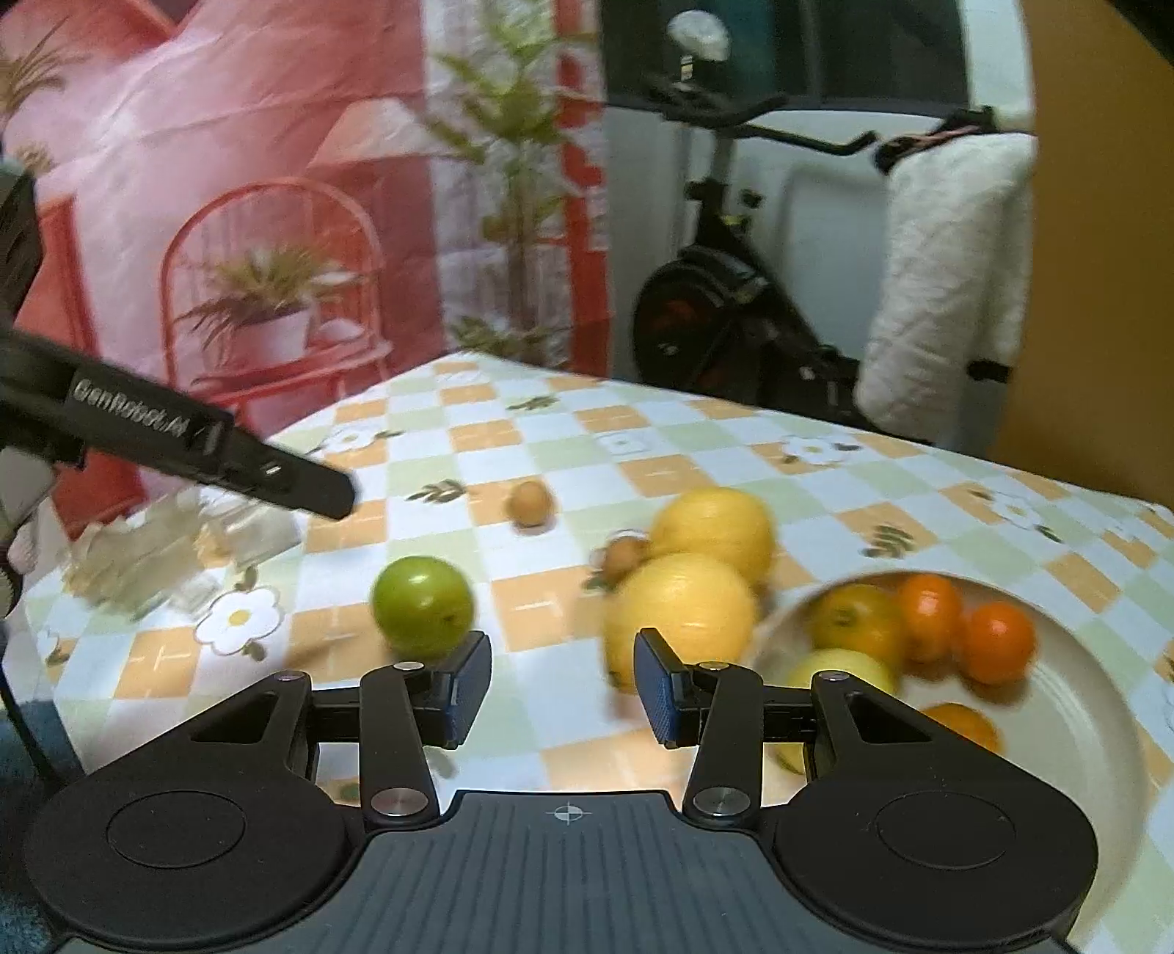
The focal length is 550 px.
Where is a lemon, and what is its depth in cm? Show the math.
Pixel: (703, 607)
Endpoints: (603, 636), (752, 594)
Span in the image = sqrt((752 - 603)^2 + (636 - 594)^2) = 155 px
Real span: about 6.0 cm
Distance from the camera = focal length * real span / span in the image = 550 * 6.0 / 155 = 21.3 cm
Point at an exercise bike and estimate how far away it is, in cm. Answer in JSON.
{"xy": [719, 326], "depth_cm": 117.9}
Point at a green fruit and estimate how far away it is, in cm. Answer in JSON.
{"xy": [422, 601], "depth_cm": 22.0}
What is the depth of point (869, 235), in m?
1.045
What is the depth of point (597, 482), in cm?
37.3
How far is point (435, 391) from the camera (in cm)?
55.1
